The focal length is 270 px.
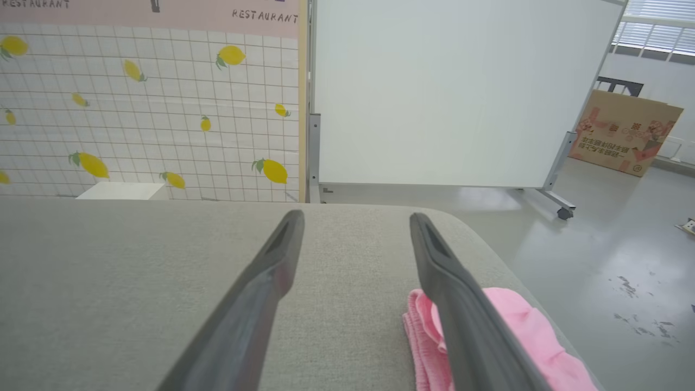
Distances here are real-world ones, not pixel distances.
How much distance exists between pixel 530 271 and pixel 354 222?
75.4 cm

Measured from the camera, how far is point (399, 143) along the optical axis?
3.467 ft

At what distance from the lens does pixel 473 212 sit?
1157mm

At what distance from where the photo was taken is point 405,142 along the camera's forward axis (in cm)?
105.7

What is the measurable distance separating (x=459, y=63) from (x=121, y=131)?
1122 millimetres

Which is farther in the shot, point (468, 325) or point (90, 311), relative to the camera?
point (90, 311)

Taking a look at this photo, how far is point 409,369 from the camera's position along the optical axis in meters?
0.228

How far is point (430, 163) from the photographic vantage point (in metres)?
1.113

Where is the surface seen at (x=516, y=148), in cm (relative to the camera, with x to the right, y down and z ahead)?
(70.5, -18.8, 111.9)

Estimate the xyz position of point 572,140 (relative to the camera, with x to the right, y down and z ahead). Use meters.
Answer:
(0.933, -0.219, 1.101)

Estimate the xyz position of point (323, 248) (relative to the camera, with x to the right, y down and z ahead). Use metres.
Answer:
(-0.031, 0.072, 0.352)

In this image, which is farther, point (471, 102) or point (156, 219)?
point (471, 102)

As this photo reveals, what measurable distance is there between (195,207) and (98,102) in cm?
67.3

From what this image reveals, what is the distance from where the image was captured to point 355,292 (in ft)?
0.959

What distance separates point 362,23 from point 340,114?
0.957ft

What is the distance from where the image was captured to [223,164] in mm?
891

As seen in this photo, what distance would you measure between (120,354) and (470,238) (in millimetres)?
441

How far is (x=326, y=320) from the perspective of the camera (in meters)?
0.259

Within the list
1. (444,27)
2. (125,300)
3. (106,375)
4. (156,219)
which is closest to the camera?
(106,375)

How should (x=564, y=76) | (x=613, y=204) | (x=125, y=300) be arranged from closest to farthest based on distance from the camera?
(x=125, y=300) → (x=564, y=76) → (x=613, y=204)

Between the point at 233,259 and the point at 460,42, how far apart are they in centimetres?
97.6

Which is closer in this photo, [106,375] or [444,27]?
[106,375]

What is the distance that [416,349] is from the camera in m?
0.225
